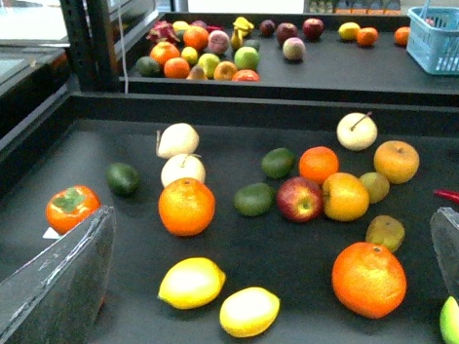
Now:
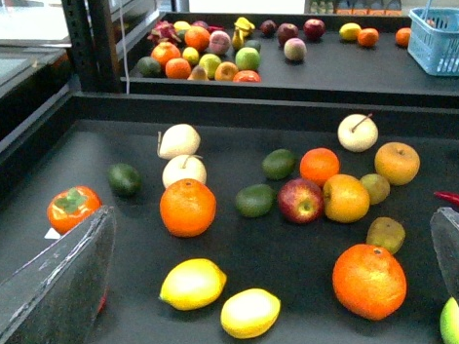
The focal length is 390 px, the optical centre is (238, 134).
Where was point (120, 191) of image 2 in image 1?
[118, 190]
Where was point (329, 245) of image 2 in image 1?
[329, 243]
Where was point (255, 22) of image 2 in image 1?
[254, 22]
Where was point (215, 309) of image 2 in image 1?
[215, 308]
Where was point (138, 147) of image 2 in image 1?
[137, 146]
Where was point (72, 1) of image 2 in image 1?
[70, 1]
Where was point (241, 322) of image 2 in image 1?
[240, 321]
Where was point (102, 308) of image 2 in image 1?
[101, 308]
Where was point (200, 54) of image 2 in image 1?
[199, 53]
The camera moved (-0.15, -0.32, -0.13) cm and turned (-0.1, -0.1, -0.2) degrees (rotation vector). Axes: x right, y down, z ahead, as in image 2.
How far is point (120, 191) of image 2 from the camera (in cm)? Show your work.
Match in image 1: (118, 190)
Lens distortion: small
Corrected for the turn = (118, 190) rotated by (0.1, 0.1, 0.2) degrees = (119, 189)
Disparity in y = 189 - 191 = -2 px, too small to triangulate
Depth by eye ≈ 75.2 cm
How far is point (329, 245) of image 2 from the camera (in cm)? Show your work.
Match in image 1: (329, 243)
Lens distortion: small
Corrected for the turn = (329, 243) rotated by (0.1, 0.1, 0.2) degrees = (329, 243)
Disparity in y = 243 - 245 = -2 px, too small to triangulate
Depth by eye ≈ 65.0 cm
